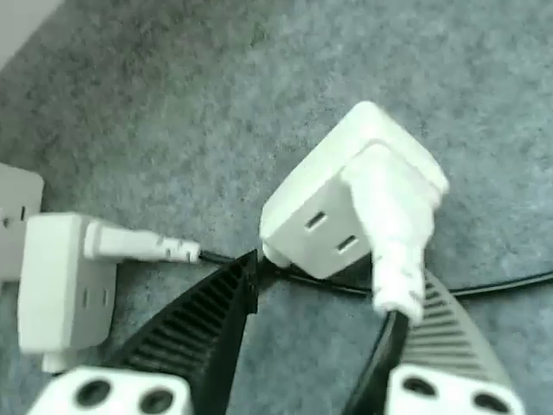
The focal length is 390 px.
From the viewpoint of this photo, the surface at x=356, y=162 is 95 millimeters away.
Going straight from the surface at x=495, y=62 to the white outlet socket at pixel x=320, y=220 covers 83 millimeters.
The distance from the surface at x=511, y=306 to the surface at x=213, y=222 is 102 millimeters.
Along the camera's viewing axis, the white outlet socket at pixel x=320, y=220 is 104 millimeters out.
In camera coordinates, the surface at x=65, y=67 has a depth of 193 millimeters.
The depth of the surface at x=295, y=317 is 132 millimeters.
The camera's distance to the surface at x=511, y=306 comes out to 114 millimeters.
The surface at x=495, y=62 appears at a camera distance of 129 millimeters.
